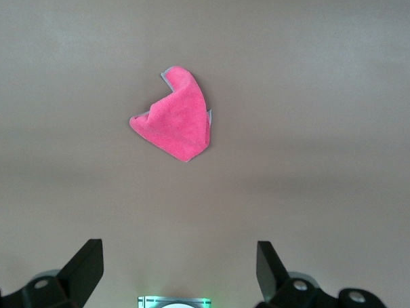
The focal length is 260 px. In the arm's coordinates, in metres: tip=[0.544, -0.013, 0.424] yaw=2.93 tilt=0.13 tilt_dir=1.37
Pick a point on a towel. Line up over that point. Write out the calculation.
Towel: at (174, 116)
Where the gripper would land: (192, 133)
Error right in the picture ≈ -0.035 m
Error up in the picture ≈ 0.039 m
Picture right, in the arm's axes = (cos(yaw), sin(yaw)) = (cos(2.93), sin(2.93)) = (-0.978, 0.210)
Picture up, in the arm's axes = (-sin(yaw), cos(yaw)) = (-0.210, -0.978)
Move = error right × picture right + error up × picture up = -0.035 × (-0.978, 0.210) + 0.039 × (-0.210, -0.978) = (0.026, -0.045) m
Target = tip + move = (0.544, -0.013) + (0.026, -0.045) = (0.570, -0.058) m
Distance to move = √(0.026² + (-0.045)²) = 0.052 m
Lined up before the move (within 0.02 m)? 0.052 ≥ 0.02, so no
